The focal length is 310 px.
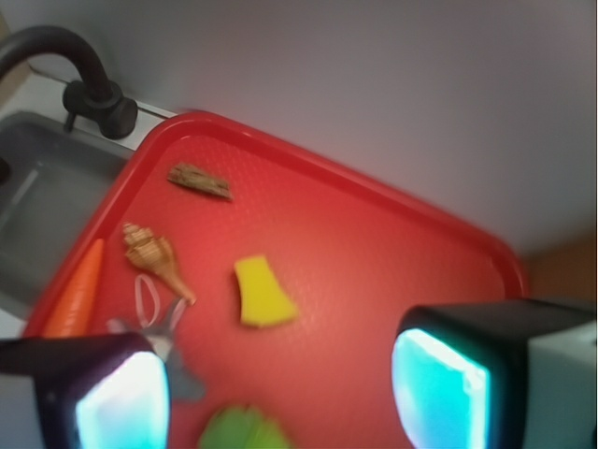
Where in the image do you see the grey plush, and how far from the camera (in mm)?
(178, 366), 220 mm

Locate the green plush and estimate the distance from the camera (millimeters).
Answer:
(241, 431), 204 millimeters

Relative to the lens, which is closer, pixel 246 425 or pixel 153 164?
pixel 246 425

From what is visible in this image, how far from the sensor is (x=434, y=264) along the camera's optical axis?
0.30m

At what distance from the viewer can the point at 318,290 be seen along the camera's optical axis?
0.895ft

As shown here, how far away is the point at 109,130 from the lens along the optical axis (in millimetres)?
287

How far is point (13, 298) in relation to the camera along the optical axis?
0.792 ft

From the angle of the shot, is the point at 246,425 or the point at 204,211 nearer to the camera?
the point at 246,425

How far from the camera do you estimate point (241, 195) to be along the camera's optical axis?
0.29 meters

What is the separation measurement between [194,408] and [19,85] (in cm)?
37.7

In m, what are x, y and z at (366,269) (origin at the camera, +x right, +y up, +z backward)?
(0.077, -0.038, -0.286)

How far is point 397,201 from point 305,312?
141mm

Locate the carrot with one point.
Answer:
(78, 295)

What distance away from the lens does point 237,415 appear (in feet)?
0.69

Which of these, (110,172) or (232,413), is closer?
(232,413)

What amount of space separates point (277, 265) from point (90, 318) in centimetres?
15.8

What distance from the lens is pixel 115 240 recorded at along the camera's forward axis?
0.26 metres

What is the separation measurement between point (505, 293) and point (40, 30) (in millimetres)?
461

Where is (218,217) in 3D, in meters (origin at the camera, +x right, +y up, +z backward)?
(-0.060, 0.010, -0.280)

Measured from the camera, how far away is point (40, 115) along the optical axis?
0.962 ft
